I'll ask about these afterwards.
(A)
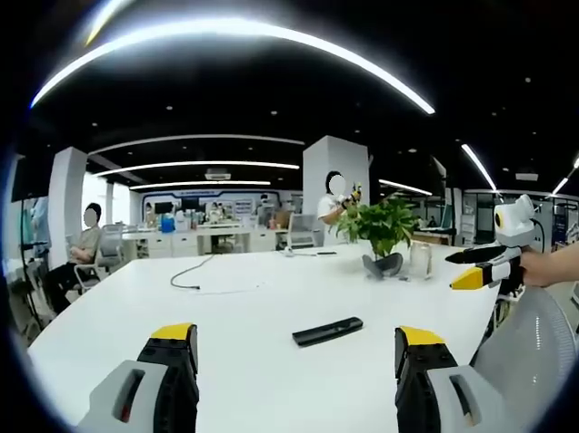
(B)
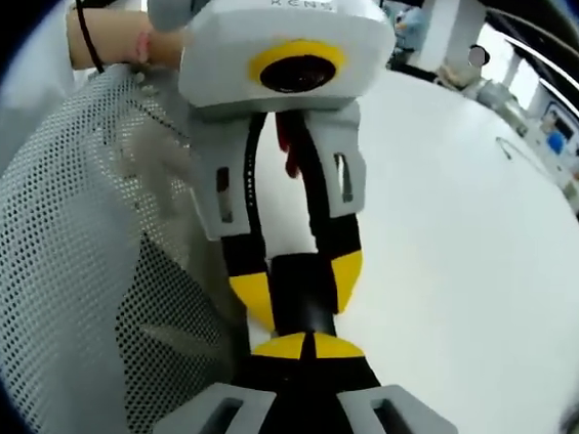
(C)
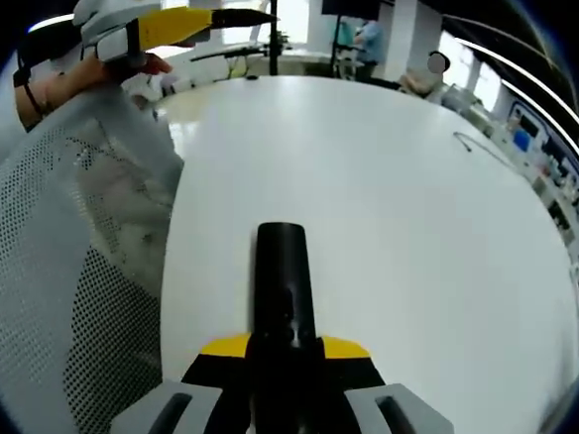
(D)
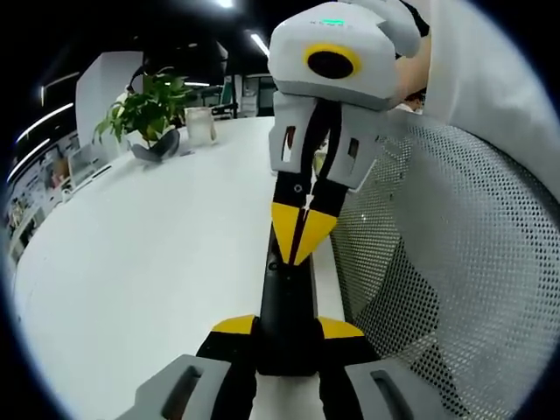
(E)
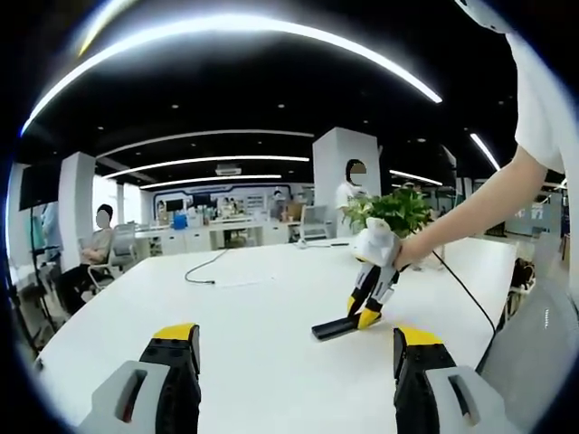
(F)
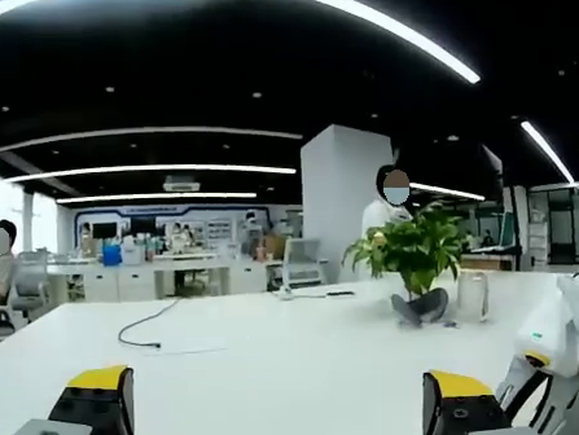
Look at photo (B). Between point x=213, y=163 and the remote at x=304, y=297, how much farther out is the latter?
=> 0.03 m.
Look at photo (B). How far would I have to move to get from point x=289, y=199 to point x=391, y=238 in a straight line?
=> 0.10 m.
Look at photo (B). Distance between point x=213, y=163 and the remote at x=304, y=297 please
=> 0.09 m.
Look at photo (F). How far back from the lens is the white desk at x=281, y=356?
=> 0.51 m.
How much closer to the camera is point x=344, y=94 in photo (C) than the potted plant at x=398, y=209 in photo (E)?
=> 0.20 m.
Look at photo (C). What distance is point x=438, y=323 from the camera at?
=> 0.12 m.
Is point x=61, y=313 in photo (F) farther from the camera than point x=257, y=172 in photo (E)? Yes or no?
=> No.
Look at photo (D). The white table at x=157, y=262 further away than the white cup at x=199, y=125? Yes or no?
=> No.
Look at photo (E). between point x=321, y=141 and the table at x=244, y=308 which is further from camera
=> Point x=321, y=141.
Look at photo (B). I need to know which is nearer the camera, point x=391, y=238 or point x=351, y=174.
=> Point x=351, y=174.
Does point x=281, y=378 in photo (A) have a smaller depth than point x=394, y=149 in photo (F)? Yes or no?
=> Yes.
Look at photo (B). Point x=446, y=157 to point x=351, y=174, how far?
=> 0.28 m.
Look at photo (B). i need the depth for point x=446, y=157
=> 0.27 m.
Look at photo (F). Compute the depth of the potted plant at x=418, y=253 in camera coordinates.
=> 0.71 m.
